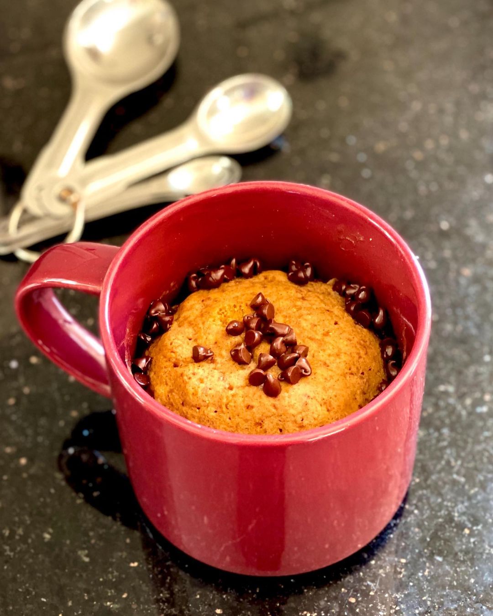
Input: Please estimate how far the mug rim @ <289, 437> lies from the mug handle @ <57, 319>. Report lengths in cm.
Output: 10.1
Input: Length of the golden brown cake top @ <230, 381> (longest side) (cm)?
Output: 6.4
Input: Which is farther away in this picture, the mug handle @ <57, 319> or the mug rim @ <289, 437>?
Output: mug handle
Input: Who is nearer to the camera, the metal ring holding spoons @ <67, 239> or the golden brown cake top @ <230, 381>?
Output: golden brown cake top
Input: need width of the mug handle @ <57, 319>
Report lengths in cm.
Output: 2.5
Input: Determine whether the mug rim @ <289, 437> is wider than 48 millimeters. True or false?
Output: true
